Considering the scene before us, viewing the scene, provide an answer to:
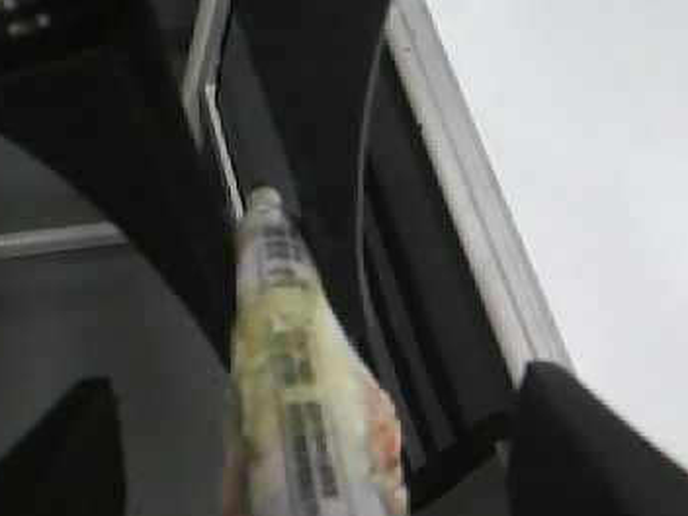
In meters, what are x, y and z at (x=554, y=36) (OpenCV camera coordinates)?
(0.078, -0.083, 0.354)

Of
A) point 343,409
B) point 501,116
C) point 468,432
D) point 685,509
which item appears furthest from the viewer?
point 468,432

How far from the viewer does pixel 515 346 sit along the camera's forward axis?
0.33 m

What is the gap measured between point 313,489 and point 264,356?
0.03 meters

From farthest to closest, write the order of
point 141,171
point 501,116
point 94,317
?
point 94,317
point 501,116
point 141,171

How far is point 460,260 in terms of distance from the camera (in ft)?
1.17

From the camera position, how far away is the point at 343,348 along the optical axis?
0.414ft

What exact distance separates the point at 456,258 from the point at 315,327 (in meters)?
0.24

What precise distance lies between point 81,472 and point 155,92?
2.34 inches

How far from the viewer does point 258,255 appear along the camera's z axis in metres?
0.15

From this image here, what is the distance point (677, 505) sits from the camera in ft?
0.28

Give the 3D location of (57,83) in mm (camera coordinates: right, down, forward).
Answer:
(-36, -22, 118)

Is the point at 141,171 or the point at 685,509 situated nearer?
the point at 685,509

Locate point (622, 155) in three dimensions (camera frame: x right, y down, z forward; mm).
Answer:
(96, -36, 332)

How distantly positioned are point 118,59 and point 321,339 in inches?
1.73

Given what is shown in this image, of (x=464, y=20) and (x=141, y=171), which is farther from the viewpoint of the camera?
(x=464, y=20)

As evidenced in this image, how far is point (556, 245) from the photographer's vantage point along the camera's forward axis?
334 millimetres

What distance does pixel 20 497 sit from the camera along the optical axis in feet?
0.28

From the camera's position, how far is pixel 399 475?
0.11 metres

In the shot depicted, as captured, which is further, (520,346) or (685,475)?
(520,346)

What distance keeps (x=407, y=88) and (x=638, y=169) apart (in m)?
0.10

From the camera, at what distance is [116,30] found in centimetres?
11.8

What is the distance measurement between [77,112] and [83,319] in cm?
110.3
